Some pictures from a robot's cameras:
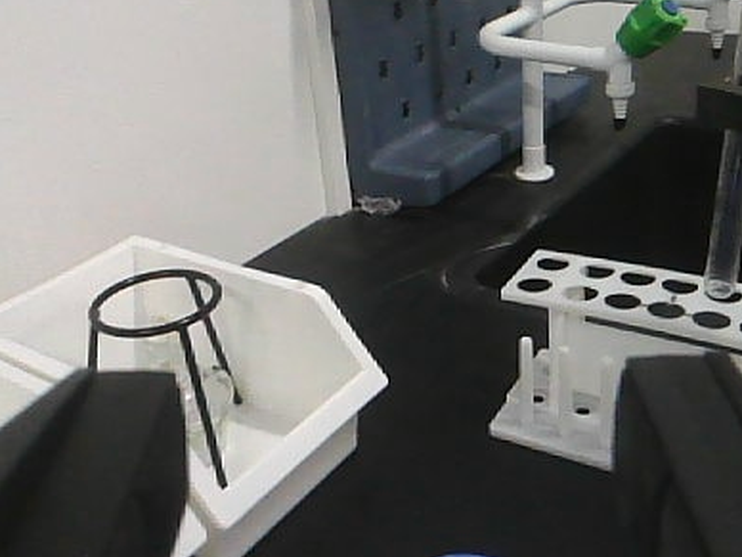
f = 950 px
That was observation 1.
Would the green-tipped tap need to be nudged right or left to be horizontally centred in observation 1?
Left.
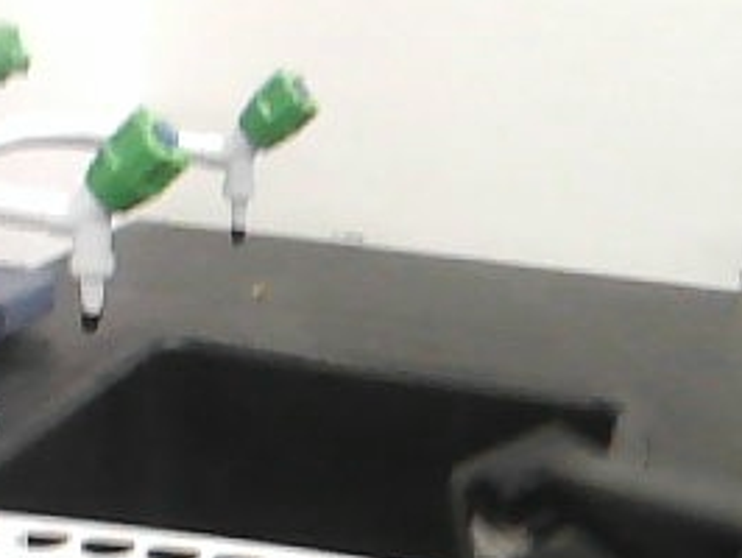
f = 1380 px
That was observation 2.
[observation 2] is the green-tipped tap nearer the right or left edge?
Left.
